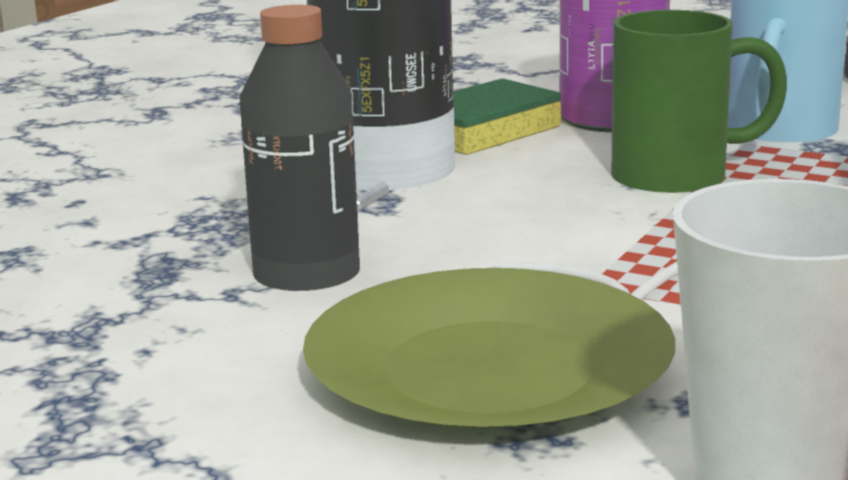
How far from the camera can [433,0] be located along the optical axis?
2.815 ft

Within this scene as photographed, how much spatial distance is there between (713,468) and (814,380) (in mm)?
56

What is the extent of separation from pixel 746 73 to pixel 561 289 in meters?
0.318

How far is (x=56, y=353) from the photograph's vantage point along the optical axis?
2.233ft

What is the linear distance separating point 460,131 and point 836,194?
1.414 feet

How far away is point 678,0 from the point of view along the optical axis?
53.91 inches

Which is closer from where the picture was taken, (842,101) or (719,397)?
(719,397)

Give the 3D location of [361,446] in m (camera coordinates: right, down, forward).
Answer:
(-0.025, 0.084, 0.589)

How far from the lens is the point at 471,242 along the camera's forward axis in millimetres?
799

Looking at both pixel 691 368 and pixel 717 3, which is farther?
pixel 717 3

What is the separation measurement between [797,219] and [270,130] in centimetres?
27.9

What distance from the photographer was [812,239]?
0.540 meters

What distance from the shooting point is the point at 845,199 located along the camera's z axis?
1.737ft

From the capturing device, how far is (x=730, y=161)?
0.916 meters

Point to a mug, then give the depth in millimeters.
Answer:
(806, 62), 930 millimeters

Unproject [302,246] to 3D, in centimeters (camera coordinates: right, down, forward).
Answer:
(-6.1, 0.3, 73.3)

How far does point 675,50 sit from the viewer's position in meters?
0.833

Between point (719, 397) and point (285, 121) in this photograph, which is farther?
point (285, 121)

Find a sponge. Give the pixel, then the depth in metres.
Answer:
(502,114), 0.954 metres
